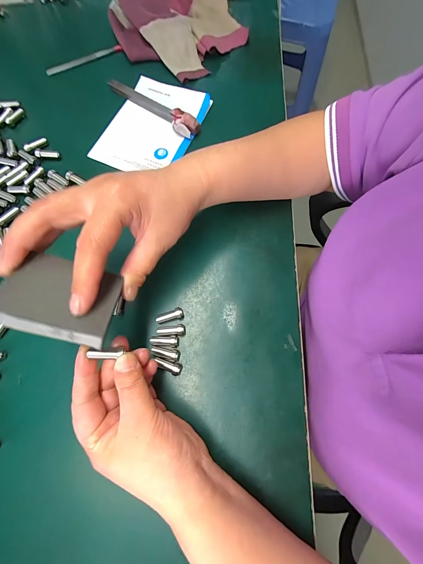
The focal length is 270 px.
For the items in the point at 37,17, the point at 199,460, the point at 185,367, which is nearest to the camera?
the point at 199,460

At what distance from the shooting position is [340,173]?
0.266 metres

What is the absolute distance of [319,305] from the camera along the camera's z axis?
0.242 meters

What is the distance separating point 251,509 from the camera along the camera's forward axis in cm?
19.5

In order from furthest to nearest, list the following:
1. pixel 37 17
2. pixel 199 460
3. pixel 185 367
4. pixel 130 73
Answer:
pixel 37 17
pixel 130 73
pixel 185 367
pixel 199 460

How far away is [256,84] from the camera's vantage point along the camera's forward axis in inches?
14.40

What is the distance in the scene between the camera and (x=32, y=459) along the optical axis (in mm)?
237

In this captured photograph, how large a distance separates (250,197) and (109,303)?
17.1 cm

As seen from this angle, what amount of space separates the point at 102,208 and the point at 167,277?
0.436 feet

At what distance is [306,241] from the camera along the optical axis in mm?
590

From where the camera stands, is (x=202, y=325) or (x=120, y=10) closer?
(x=202, y=325)

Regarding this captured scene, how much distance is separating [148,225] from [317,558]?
0.909ft

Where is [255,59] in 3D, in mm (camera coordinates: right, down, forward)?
(62, -312, 373)

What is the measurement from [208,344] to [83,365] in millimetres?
112

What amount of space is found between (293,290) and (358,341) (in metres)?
0.084

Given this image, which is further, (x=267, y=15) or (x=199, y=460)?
(x=267, y=15)

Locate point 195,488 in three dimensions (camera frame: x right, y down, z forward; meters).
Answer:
(-0.011, 0.138, 0.178)

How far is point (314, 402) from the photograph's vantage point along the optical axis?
0.238 m

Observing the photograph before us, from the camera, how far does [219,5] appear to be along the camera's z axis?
387 mm

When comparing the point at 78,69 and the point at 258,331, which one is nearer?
the point at 258,331

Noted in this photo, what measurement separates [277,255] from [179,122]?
20.0cm

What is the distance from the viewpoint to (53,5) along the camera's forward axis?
0.414 metres

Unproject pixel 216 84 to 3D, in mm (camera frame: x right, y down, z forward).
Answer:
(6, -268, 362)
